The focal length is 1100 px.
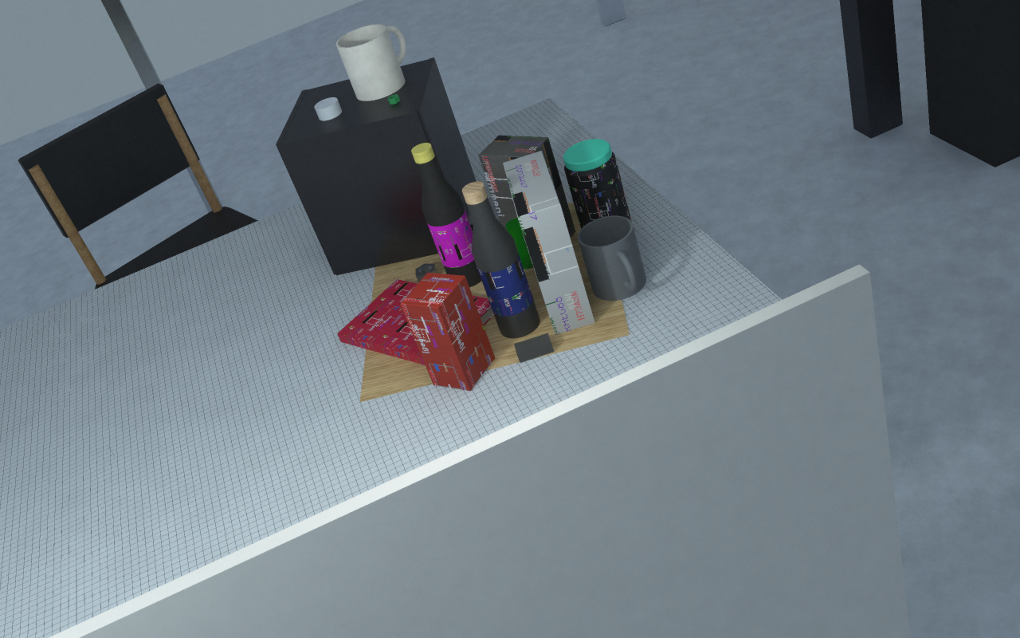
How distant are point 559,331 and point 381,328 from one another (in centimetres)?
28.2

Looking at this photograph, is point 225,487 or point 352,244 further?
point 352,244

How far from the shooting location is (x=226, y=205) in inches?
168.50

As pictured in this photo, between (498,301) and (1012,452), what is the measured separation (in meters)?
1.301

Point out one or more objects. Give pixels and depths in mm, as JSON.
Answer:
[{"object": "bottle", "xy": [500, 267], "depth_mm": 1478}, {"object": "mug", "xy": [612, 261], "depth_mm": 1513}]

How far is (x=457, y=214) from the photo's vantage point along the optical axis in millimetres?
1623

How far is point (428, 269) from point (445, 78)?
3103mm

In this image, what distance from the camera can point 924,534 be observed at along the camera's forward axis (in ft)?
7.005

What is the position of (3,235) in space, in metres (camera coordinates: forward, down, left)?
(4.667, -0.354, 2.153)

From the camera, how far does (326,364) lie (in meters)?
1.628

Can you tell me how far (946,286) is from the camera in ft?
8.875

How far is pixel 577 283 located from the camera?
1.483 metres

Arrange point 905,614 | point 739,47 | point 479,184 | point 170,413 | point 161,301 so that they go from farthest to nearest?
1. point 739,47
2. point 161,301
3. point 170,413
4. point 905,614
5. point 479,184

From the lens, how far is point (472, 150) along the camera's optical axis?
2.072 meters

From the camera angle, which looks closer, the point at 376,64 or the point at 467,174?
the point at 376,64

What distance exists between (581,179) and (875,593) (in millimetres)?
705

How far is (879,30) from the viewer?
3.173 metres

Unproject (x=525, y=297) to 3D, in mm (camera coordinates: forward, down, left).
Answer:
(1519, -30, -22)
